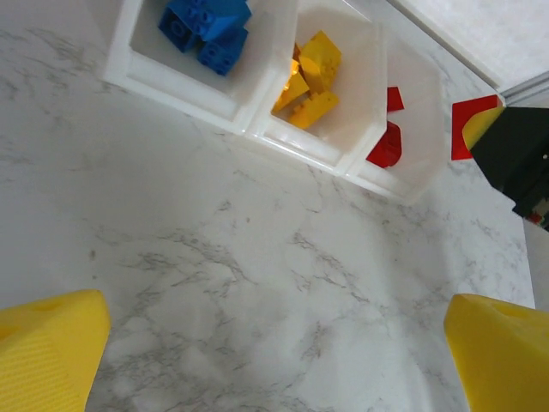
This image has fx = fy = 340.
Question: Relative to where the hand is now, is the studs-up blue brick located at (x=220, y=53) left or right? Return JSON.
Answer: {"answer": "left"}

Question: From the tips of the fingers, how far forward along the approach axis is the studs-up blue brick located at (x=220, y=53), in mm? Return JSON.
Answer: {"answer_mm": 272}

